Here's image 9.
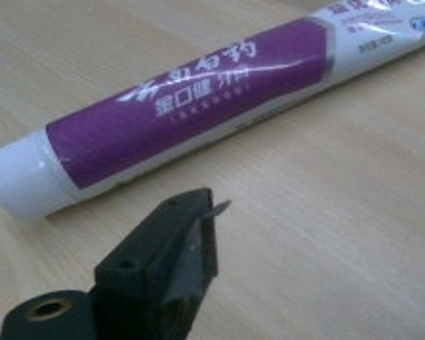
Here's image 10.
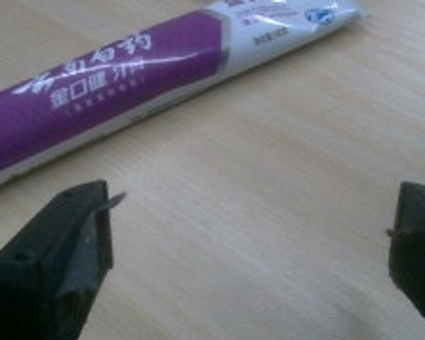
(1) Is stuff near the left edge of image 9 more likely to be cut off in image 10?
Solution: yes
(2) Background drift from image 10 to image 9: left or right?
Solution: right
